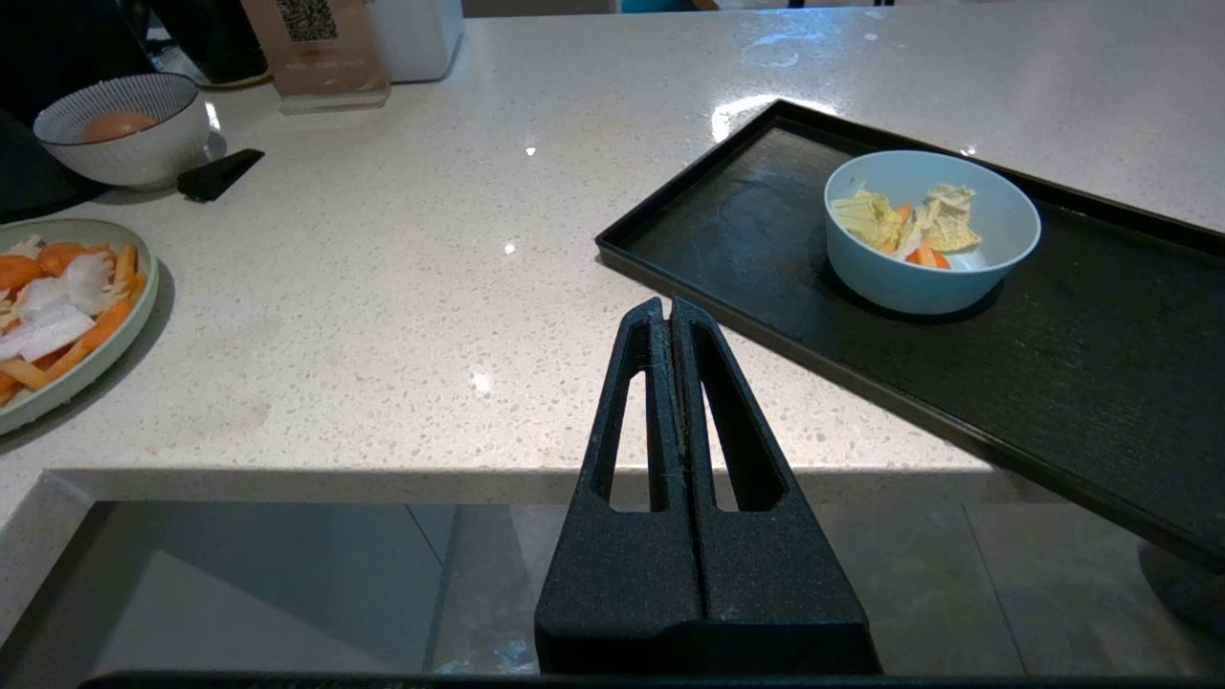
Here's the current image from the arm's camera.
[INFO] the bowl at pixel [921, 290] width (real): 4.6 in
